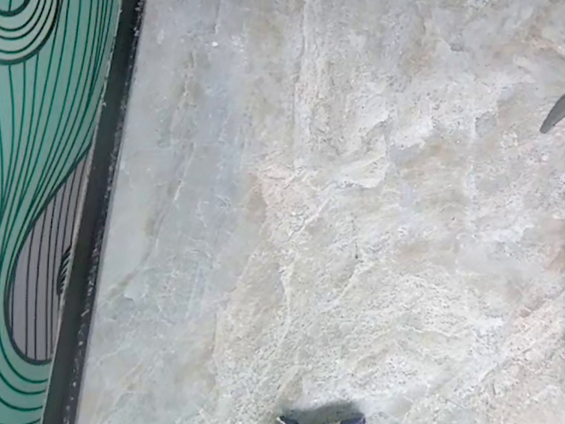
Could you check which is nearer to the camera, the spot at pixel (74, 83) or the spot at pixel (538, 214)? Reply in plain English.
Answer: The spot at pixel (538, 214) sits closer.
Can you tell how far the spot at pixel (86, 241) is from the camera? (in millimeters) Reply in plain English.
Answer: It's 535 millimeters away.
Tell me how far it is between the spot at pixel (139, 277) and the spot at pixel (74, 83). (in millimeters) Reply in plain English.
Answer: Best guess: 157 millimeters.
